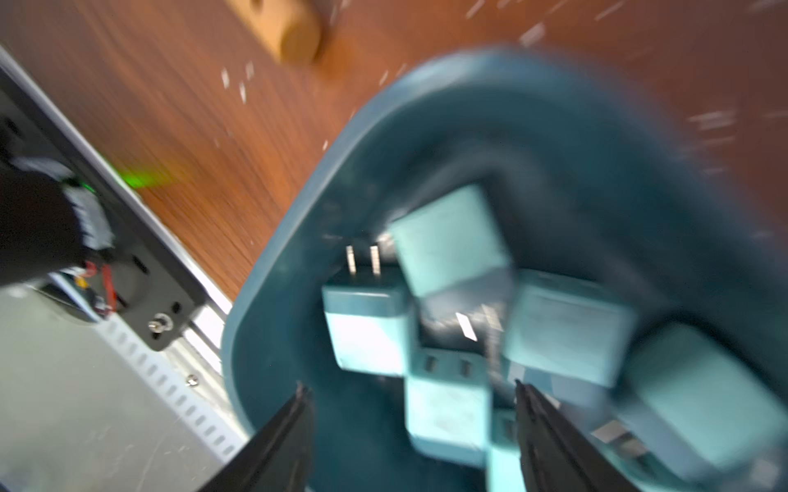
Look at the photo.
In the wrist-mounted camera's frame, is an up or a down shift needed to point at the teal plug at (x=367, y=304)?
Up

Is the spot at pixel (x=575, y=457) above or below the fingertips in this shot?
Below

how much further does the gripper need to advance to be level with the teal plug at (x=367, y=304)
36 mm

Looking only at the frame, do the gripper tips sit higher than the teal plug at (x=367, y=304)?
No

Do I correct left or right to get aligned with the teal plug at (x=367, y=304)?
Left

